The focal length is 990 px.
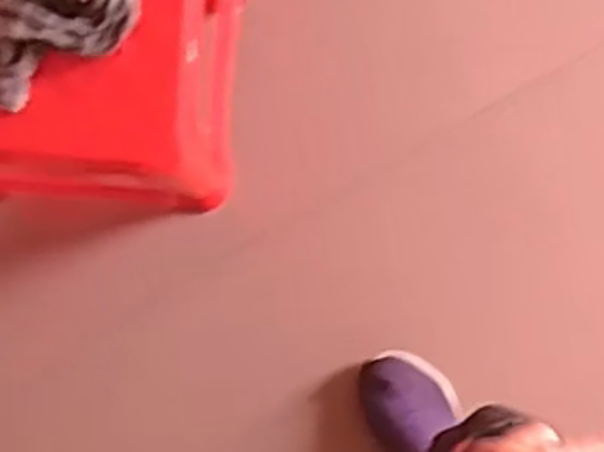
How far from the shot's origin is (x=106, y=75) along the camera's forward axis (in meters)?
0.91

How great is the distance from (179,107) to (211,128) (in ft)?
0.42

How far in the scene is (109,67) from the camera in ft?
2.97

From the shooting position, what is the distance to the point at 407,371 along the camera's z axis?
113.2cm

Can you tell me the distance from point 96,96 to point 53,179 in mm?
132

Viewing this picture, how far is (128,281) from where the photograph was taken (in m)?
1.23

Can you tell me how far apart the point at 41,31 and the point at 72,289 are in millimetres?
453

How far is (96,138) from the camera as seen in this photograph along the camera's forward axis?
36.79 inches

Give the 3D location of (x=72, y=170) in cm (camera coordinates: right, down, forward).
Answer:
(-22.2, -5.2, 97.8)

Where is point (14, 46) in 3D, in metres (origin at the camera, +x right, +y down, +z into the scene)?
(-0.245, -0.152, 0.871)

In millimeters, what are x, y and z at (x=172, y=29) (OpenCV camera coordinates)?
(-116, -177, 915)

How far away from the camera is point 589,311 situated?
1.56 meters

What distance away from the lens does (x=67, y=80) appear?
2.952 feet

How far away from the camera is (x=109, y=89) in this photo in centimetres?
91.1

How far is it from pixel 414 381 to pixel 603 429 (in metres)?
0.58

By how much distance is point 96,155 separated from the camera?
0.94 metres

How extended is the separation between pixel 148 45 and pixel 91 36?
5.7 cm
